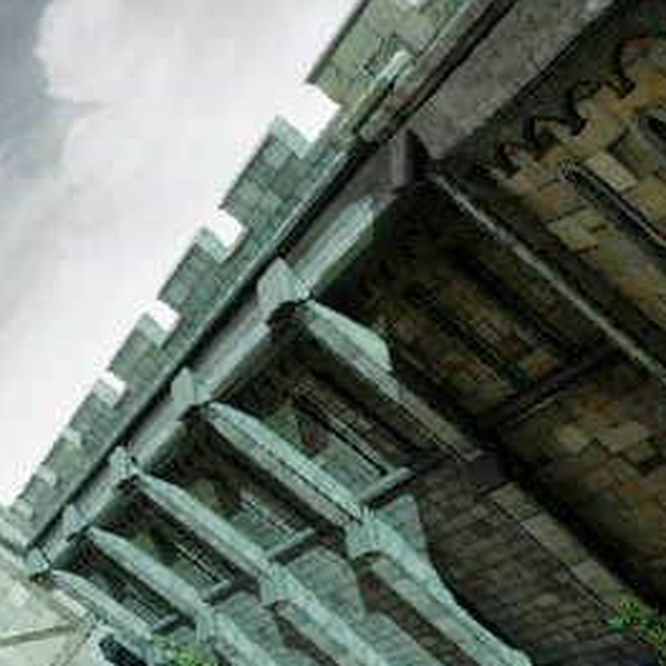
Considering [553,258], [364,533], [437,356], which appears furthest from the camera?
[364,533]

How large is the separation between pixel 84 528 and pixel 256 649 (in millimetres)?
5622

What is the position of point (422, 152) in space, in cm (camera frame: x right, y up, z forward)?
(92, 188, 889)

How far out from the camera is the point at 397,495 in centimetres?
1534

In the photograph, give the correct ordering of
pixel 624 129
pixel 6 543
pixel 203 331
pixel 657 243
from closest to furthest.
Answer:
1. pixel 624 129
2. pixel 657 243
3. pixel 203 331
4. pixel 6 543

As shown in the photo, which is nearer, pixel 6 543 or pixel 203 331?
pixel 203 331

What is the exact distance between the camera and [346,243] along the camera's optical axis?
39.5ft

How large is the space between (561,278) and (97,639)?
767 inches

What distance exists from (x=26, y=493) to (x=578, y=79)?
26849mm

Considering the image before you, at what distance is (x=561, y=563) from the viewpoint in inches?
539

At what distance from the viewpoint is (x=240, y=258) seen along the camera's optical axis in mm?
18117

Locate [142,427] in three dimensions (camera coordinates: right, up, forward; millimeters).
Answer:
(-4167, -2095, 17103)

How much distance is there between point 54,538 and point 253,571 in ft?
23.3

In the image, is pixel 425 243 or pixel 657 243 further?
pixel 425 243

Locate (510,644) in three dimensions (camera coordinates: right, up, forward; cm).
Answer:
(354, -633, 1610)

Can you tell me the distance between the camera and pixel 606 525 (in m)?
13.5

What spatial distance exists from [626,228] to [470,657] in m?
11.1

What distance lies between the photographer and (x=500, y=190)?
9.12 m

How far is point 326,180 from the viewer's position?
11.6 metres

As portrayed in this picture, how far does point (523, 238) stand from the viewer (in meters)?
9.15

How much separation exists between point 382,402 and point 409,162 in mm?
6081

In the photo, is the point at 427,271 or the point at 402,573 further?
the point at 402,573

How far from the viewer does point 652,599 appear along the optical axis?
44.5 feet
